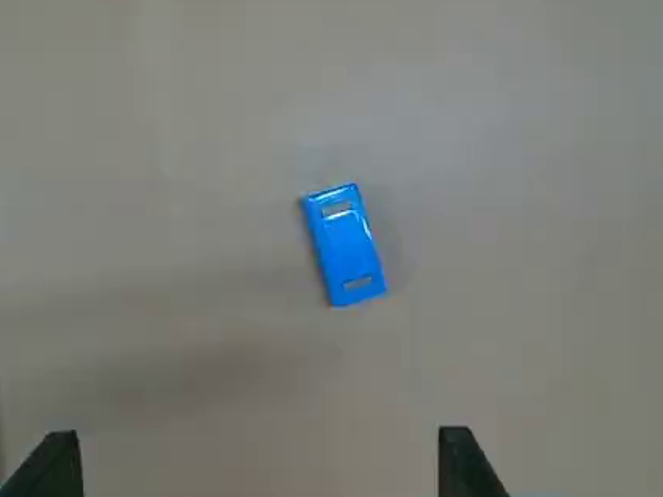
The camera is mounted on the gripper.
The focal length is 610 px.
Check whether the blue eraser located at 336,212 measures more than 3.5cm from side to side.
yes
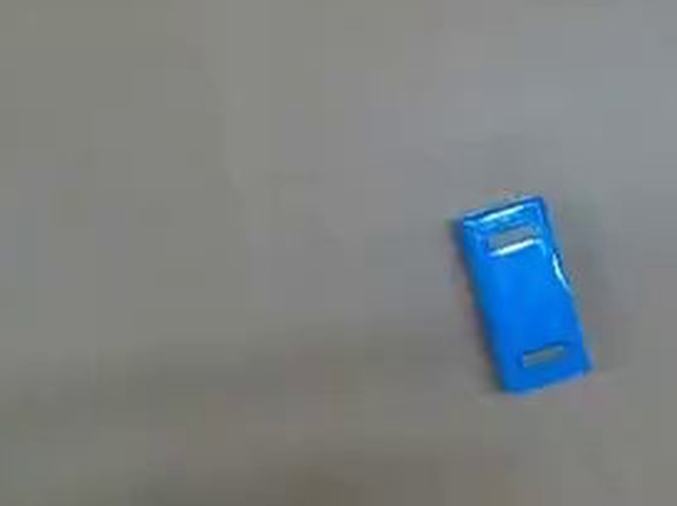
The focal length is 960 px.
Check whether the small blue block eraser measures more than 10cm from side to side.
no
